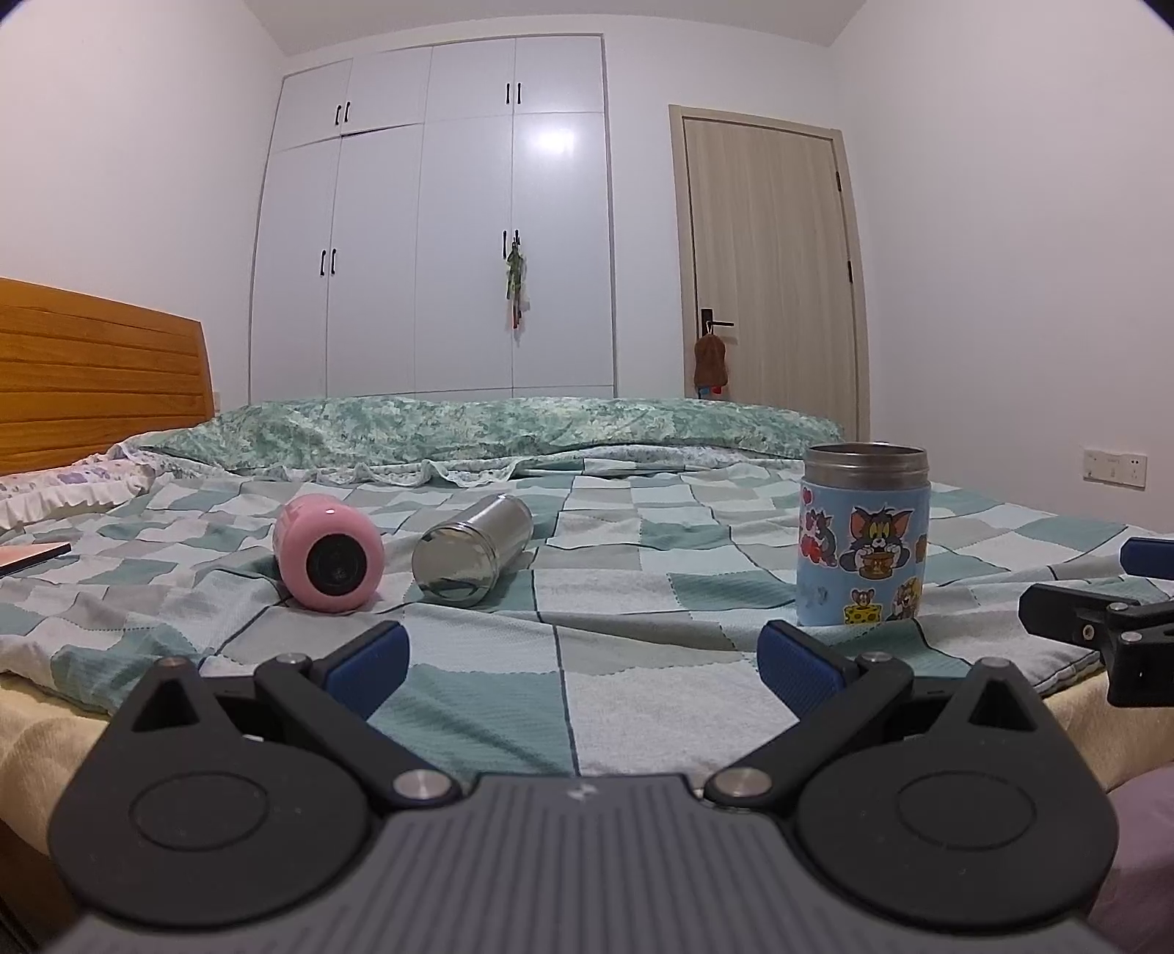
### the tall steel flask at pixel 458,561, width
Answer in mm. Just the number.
56

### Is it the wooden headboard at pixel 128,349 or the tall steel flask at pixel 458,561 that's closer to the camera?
tall steel flask

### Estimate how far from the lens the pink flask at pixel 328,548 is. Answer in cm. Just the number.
35.0

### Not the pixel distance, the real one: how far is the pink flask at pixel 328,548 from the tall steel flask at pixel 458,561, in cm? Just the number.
9.4

